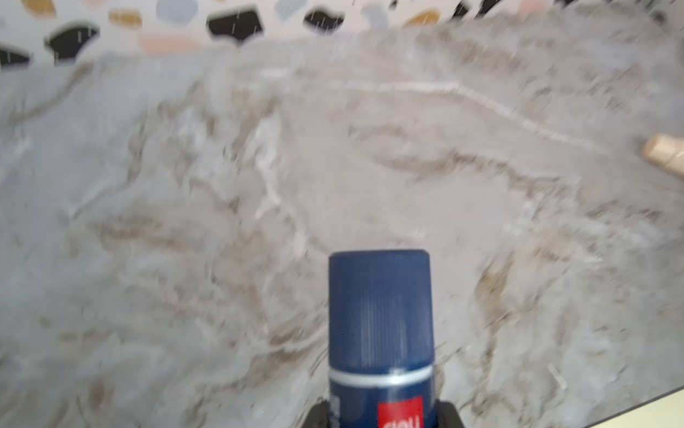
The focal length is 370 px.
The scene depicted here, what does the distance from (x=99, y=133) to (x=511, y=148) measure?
1.228 feet

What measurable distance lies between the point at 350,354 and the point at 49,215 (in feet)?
0.992

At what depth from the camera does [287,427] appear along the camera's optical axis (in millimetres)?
225

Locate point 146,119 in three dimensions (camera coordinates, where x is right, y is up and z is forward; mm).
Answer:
(-167, 77, 346)

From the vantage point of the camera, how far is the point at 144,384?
236 millimetres

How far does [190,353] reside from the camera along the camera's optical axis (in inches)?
9.69

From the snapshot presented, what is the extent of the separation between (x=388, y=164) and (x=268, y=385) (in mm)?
195

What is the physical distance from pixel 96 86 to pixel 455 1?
0.424m

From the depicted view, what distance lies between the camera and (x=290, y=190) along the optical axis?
0.316 meters

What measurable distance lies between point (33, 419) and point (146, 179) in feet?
0.523

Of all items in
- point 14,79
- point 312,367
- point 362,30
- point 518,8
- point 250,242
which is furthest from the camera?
point 518,8

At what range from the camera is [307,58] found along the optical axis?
40.6 centimetres

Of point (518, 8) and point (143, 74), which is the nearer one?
point (143, 74)

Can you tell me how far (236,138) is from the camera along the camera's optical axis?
0.341m

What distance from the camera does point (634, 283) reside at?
28.6 centimetres

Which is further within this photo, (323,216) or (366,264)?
(323,216)

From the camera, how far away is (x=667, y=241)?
0.310 metres

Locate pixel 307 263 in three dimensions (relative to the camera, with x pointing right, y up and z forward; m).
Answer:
(-0.024, -0.036, 0.282)

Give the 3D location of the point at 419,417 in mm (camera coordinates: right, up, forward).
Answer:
(17, -40, 75)

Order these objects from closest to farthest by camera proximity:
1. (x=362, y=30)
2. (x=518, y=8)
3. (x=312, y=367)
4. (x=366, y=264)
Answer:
(x=366, y=264) → (x=312, y=367) → (x=362, y=30) → (x=518, y=8)

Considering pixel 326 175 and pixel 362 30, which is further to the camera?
pixel 362 30

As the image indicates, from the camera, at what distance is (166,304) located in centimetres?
26.2

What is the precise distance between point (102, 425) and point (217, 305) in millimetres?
83
